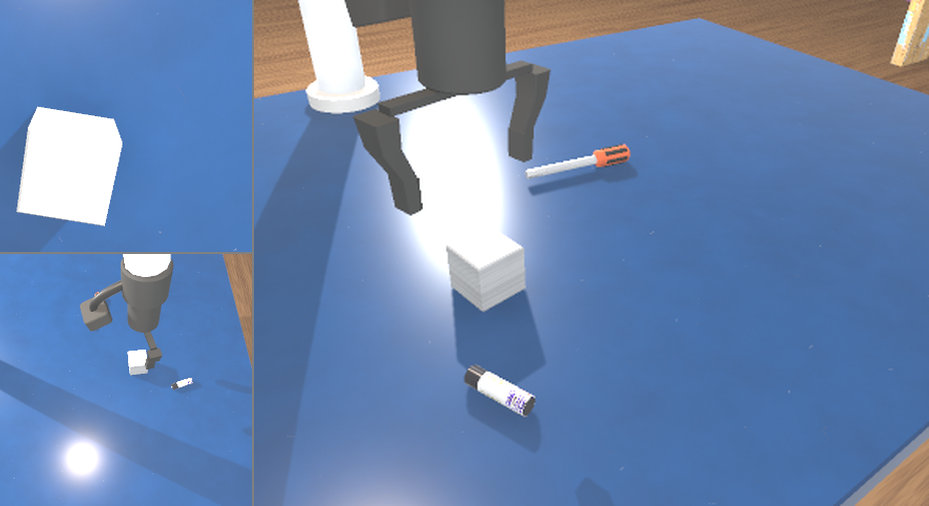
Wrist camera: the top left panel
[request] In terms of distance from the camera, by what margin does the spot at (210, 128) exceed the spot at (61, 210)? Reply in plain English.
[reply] Around 44mm, I think.
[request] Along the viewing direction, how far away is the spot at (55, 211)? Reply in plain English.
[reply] Its depth is about 169mm.
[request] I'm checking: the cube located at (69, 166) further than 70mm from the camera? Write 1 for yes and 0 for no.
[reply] 1
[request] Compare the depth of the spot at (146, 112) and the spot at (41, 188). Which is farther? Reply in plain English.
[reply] My answer is the spot at (146, 112).
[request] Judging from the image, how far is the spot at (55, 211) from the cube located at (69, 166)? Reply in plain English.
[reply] ~24mm
